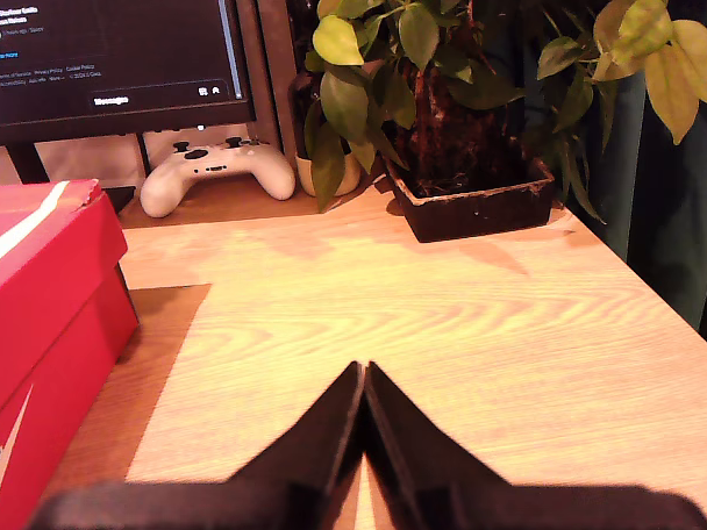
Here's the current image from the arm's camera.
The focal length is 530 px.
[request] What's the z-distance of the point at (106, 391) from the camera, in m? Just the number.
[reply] 0.337
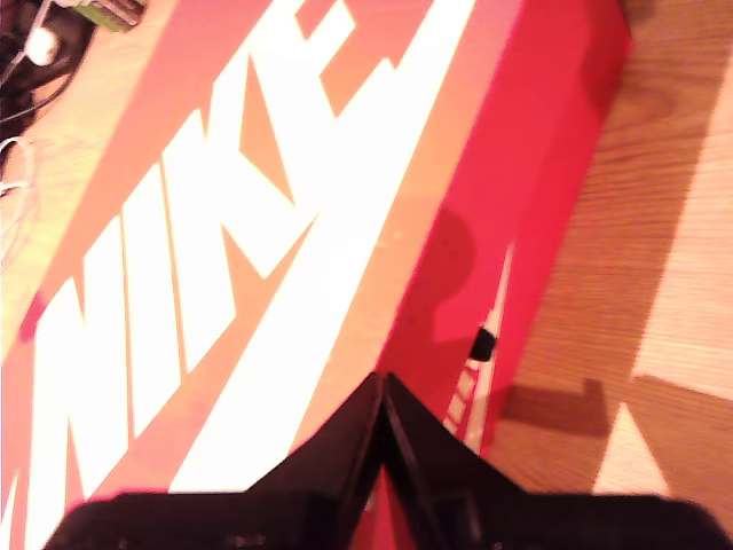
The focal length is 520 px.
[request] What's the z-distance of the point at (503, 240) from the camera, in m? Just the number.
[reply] 0.186
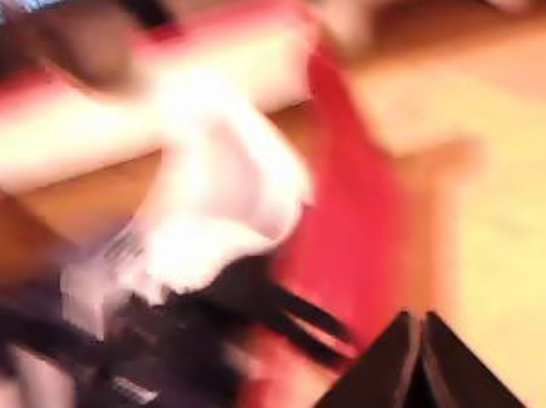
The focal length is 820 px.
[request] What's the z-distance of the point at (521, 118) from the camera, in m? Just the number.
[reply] 0.428
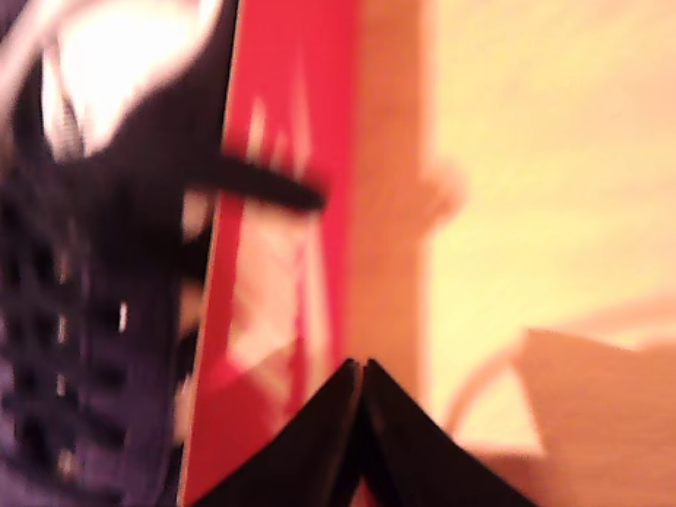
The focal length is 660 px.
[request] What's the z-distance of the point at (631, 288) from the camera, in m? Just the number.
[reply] 0.194
